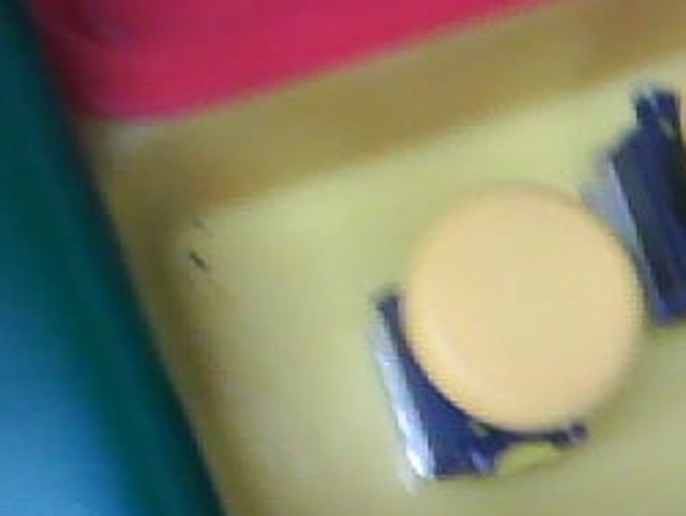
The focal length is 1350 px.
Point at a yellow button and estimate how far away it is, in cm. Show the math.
Location: (522, 286)
Edges: (436, 221), (609, 394)
Size in pixels = √((609 − 436)² + (394 − 221)²) = 245 px
True size ≈ 3.8 cm
Depth = focal length × true size / size in pixels = 1350 × 3.8 / 245 = 20.9 cm
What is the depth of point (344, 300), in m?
0.289
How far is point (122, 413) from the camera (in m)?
0.212
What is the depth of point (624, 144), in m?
0.259
